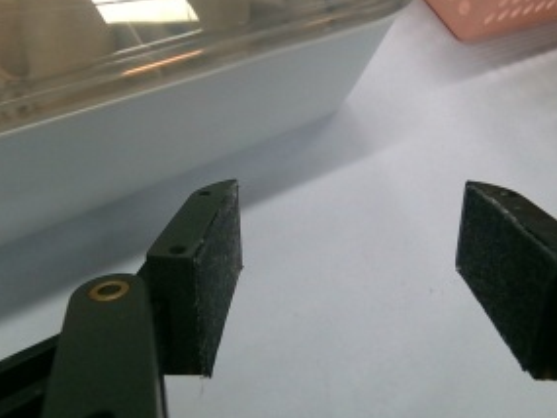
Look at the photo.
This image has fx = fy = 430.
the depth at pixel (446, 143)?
10.2 inches
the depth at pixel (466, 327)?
8.0 inches
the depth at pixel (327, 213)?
8.5 inches
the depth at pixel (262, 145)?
8.9 inches
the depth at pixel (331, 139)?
9.4 inches
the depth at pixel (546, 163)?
10.6 inches
